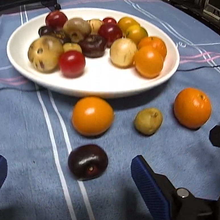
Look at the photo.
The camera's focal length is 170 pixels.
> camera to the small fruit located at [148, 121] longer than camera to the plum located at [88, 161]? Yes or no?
Yes
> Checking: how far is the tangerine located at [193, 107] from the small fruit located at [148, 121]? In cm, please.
Around 5.4 cm
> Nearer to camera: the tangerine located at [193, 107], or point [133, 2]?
The tangerine located at [193, 107]
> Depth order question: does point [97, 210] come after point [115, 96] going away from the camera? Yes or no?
No
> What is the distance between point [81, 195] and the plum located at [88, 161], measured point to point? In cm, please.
Around 2.9 cm
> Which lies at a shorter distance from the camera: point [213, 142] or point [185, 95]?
Point [213, 142]
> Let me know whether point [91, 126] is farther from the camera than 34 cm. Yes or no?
No
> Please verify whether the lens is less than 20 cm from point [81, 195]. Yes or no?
Yes
